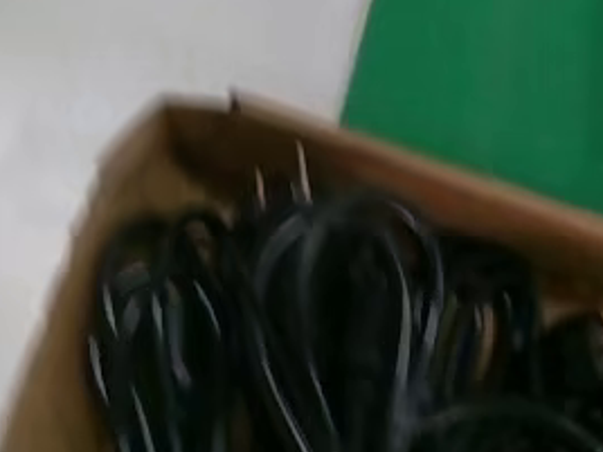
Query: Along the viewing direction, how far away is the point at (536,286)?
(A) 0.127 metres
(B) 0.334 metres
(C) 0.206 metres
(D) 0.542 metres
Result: (B)
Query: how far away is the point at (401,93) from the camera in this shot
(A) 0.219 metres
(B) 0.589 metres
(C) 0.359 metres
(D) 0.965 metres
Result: (C)
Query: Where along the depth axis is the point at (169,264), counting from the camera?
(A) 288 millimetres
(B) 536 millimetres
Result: (A)
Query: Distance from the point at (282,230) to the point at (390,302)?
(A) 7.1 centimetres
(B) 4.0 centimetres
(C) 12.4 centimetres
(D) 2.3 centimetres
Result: (B)
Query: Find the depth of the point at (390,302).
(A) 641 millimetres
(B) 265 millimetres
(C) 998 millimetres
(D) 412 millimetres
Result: (B)
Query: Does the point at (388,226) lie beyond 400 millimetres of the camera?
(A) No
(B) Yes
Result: (A)
